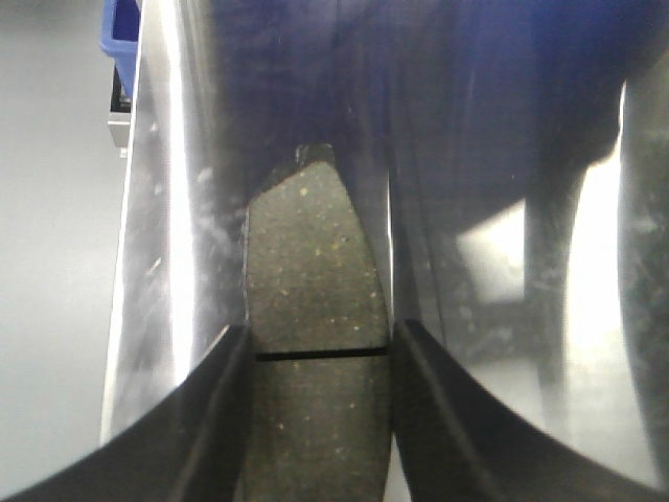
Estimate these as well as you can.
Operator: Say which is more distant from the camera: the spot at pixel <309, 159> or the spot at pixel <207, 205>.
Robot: the spot at pixel <207, 205>
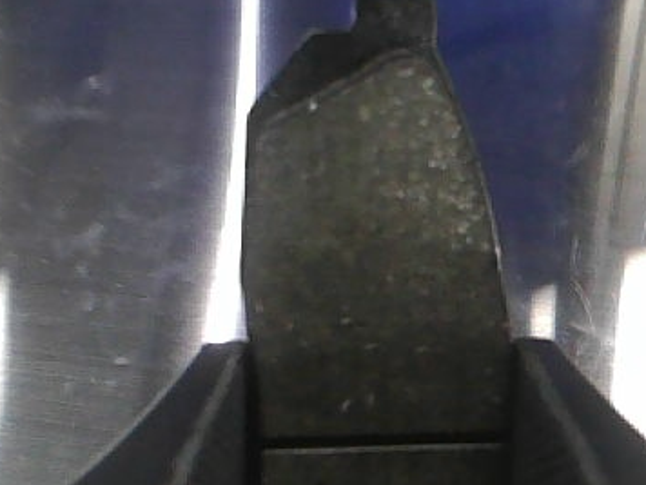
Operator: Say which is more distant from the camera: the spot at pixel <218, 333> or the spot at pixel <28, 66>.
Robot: the spot at pixel <28, 66>
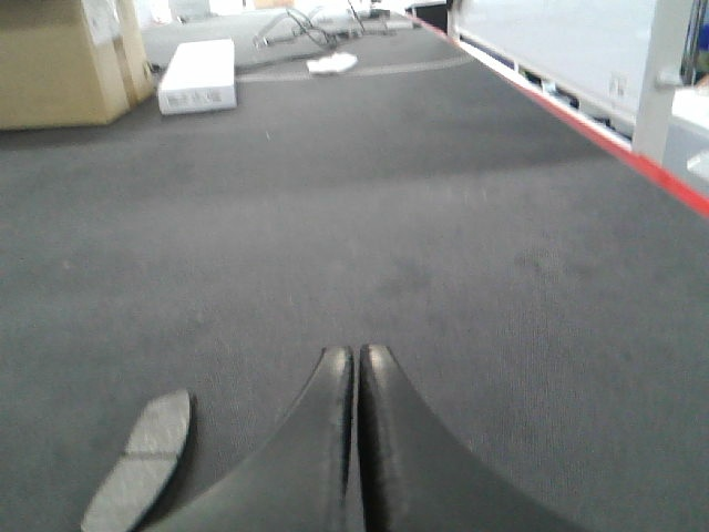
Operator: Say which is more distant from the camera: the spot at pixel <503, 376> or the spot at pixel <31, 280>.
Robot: the spot at pixel <31, 280>
